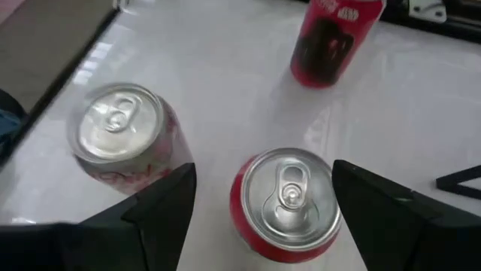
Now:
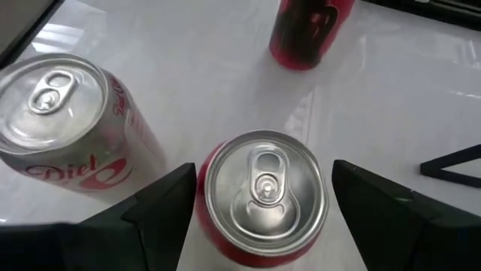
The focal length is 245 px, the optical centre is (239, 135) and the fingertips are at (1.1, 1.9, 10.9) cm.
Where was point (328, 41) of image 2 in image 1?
[345, 64]
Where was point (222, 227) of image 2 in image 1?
[256, 227]
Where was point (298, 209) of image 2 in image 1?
[318, 213]
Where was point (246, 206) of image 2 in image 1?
[275, 210]
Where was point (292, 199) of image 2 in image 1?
[313, 204]
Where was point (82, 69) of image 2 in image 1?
[142, 96]
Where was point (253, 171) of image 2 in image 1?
[280, 181]
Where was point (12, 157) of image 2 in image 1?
[89, 165]
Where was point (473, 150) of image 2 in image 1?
out of view
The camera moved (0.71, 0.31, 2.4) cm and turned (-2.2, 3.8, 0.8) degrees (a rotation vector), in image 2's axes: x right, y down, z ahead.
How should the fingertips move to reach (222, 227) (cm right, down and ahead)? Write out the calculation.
Same point in image 1: (256, 227)
Lens distortion: small
Corrected for the turn = (256, 227) rotated by (2.2, -3.8, -0.8) degrees = (241, 216)
Parallax in x = 241 − 222 = 19 px
Pixels from centre = 241 − 239 = 2 px
Depth = (focal length × move right − pixels from centre × move ahead) ÷ parallax = (245 × 0.71 − 2 × 2.4) ÷ 19 = (173.95 − 4.8) ÷ 19 = 169.15 ÷ 19 = 8.9 cm
Right of the camera = (x − centre x) × depth ÷ focal length = (222 − 239) × 8.9 ÷ 245 = -0.6 cm
Down from the camera = (y − centre y) × depth ÷ focal length = (227 − 135) × 8.9 ÷ 245 = 3.3 cm
From the fingertips = (right, down, depth) − fingertips = (-0.6, 3.3, 8.9) − (1.1, 1.9, 10.9) = (-1.7, 1.4, -2.0) cm
Is that point where the fingertips would close? yes
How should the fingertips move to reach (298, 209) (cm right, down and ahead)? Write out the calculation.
Same point in image 1: (318, 213)
Lens distortion: small
Corrected for the turn = (318, 213) rotated by (2.2, -3.8, -0.8) degrees = (301, 200)
Parallax in y = 200 − 209 = -9 px, too small to triangulate
Depth ≈ 10.1 cm
Right of the camera = (x − centre x) × depth ÷ focal length = (298 − 239) × 10.1 ÷ 245 = 2.4 cm
Down from the camera = (y − centre y) × depth ÷ focal length = (209 − 135) × 10.1 ÷ 245 = 3.1 cm
From the fingertips = (right, down, depth) − fingertips = (2.4, 3.1, 10.1) − (1.1, 1.9, 10.9) = (1.3, 1.2, -0.8) cm
Is that point where the fingertips would close? yes
